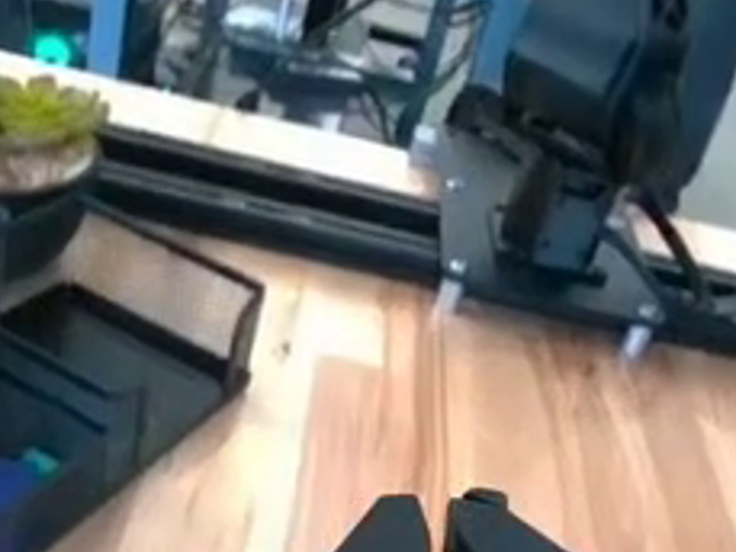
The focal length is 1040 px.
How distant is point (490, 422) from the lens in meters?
0.476

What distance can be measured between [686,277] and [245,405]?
0.918 ft

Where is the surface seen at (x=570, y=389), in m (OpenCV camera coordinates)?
(0.100, 0.057, 0.516)

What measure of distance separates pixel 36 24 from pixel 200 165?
4.742 feet

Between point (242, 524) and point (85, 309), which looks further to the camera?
point (85, 309)

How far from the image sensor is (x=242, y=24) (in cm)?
260.5

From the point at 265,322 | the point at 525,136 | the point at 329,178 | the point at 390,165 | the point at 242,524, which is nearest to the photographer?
the point at 242,524

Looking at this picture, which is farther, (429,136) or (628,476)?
(429,136)

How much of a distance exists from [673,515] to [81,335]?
0.888 feet

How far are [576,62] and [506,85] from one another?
1.78 inches

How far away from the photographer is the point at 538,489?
44.1 centimetres

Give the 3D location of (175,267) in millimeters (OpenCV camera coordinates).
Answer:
(-85, -3, 460)

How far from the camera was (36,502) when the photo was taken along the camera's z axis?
338mm

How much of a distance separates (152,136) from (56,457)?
281 mm

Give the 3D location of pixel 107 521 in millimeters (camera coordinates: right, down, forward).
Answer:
(-94, 89, 368)

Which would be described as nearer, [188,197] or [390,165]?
[188,197]

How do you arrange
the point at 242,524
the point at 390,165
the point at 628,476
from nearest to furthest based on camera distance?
the point at 242,524 → the point at 628,476 → the point at 390,165

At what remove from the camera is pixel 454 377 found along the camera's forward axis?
19.70 inches

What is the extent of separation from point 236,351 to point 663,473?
204 mm

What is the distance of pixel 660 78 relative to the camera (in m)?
0.532

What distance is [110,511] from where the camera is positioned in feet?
1.220

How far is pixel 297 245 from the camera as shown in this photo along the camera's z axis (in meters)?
0.564

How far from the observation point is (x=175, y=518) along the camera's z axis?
0.377m
